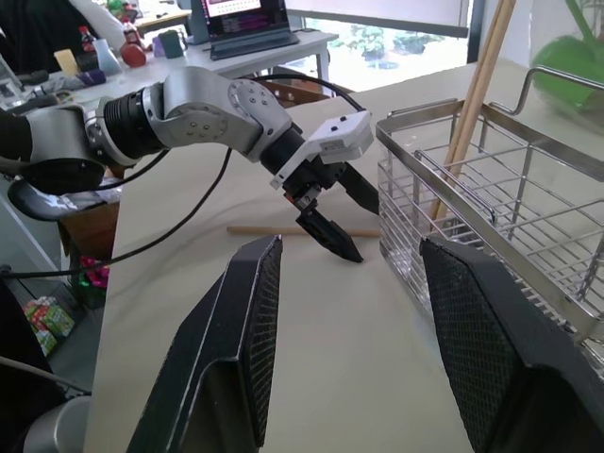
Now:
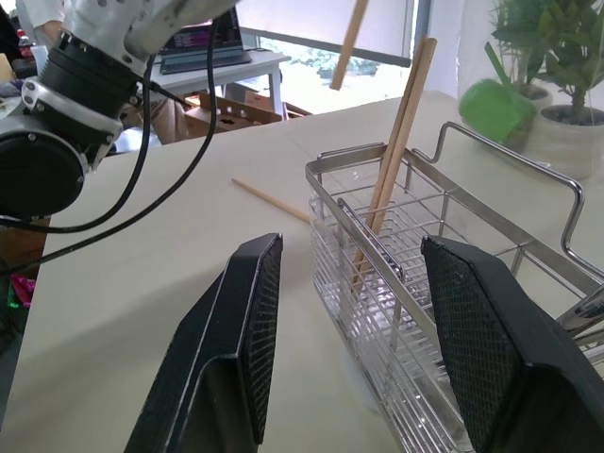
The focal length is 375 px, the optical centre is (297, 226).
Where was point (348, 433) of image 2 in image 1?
[426, 393]
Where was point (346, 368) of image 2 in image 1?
[420, 331]
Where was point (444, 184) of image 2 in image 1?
[527, 136]
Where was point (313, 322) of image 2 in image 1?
[382, 287]
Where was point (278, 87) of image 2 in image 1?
[326, 68]
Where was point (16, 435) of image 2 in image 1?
[108, 383]
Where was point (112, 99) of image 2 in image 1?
moved
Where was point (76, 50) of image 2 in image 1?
moved
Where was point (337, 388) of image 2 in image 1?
[411, 350]
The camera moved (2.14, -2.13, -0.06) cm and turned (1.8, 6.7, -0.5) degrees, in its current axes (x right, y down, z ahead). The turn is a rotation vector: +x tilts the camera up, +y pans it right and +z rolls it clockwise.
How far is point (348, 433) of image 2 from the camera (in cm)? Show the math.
Match in image 1: (426, 393)
Lens distortion: small
With the camera's turn undone = (426, 393) rotated by (-1.8, -6.7, 0.5) degrees = (379, 403)
Parallax in x = 379 - 348 = 31 px
Pixels from centre = 379 - 297 = 82 px
Depth = (focal length * move right - pixels from centre * move ahead) / parallax = (375 * 2.14 - 82 * (-0.06)) / 31 = (802.5 - (-4.92)) / 31 = 807.42 / 31 = 26.0 cm
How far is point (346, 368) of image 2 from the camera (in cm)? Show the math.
Match in image 1: (420, 331)
Lens distortion: small
With the camera's turn undone = (420, 331) rotated by (-1.8, -6.7, 0.5) degrees = (373, 341)
Parallax in x = 373 - 346 = 27 px
Pixels from centre = 373 - 297 = 76 px
Depth = (focal length * move right - pixels from centre * move ahead) / parallax = (375 * 2.14 - 76 * (-0.06)) / 27 = (802.5 - (-4.56)) / 27 = 807.06 / 27 = 29.9 cm
